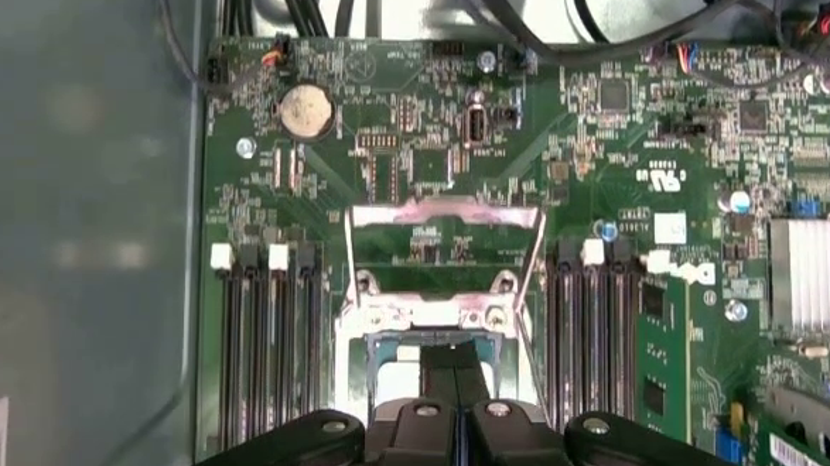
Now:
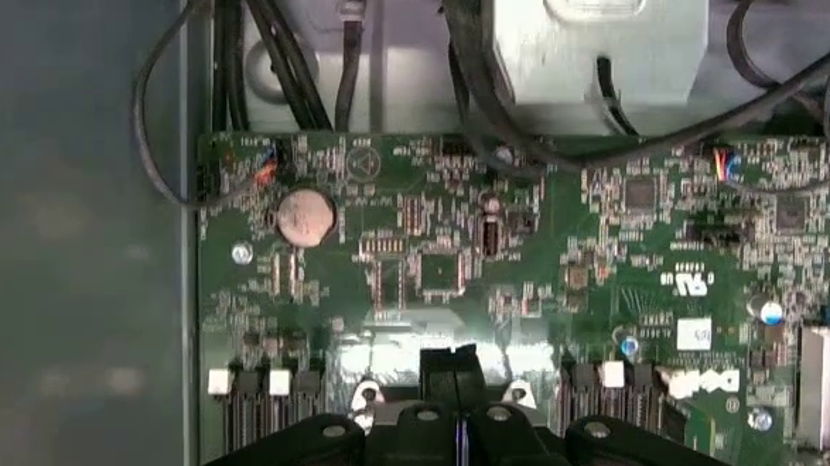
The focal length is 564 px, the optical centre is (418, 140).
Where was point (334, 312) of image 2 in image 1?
[330, 205]
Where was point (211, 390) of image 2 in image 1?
[213, 265]
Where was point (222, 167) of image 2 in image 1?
[230, 68]
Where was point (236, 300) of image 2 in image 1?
[239, 192]
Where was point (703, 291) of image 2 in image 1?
[676, 187]
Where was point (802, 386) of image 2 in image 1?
[774, 278]
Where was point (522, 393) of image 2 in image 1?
[510, 285]
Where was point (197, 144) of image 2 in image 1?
[208, 45]
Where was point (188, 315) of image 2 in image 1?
[193, 203]
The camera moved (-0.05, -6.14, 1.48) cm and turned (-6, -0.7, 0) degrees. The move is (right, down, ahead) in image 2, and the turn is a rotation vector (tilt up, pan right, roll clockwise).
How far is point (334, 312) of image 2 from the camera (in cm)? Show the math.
Match in image 1: (330, 205)
Lens distortion: small
Without the rotation = (330, 205) rotated by (6, 0.7, 0) degrees = (338, 146)
Disparity in y = 146 - 312 = -166 px
Pixels from centre = 146 - 140 = 6 px
Depth = (focal length × move down - pixels from centre × move ahead) / disparity = (564 × (-6.14) - 6 × 1.48) / (-166) = (-3462.96 - 8.88) / (-166) = -3471.84 / (-166) = 20.9 cm
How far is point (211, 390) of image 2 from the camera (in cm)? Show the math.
Match in image 1: (213, 265)
Lens distortion: small
Without the rotation = (213, 265) rotated by (6, 0.7, 0) degrees = (224, 204)
Disparity in y = 204 - 390 = -186 px
Pixels from centre = 204 - 140 = 64 px
Depth = (focal length × move down - pixels from centre × move ahead) / disparity = (564 × (-6.14) - 64 × 1.48) / (-186) = (-3462.96 - 94.72) / (-186) = -3557.68 / (-186) = 19.1 cm
